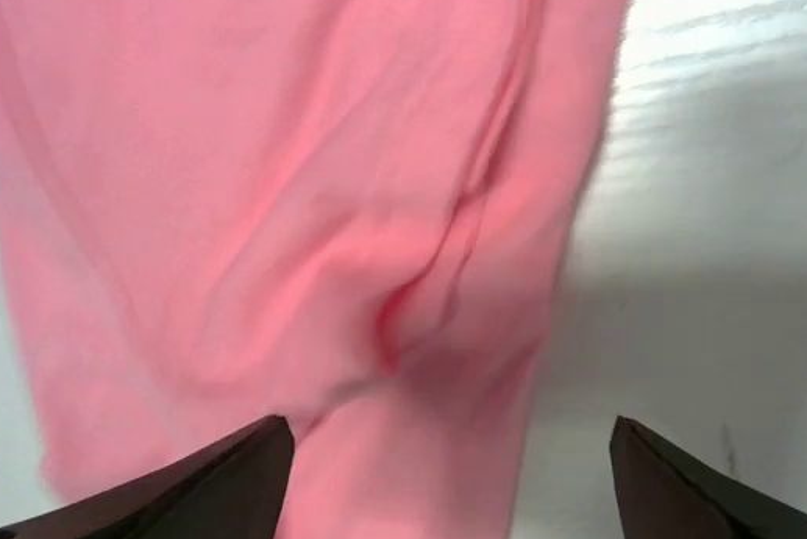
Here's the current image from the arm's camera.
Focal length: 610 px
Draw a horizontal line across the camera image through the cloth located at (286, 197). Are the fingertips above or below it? below
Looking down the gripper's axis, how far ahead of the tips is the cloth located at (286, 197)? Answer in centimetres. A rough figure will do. 7 cm
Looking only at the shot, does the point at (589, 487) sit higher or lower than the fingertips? lower
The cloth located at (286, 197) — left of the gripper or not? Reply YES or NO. YES
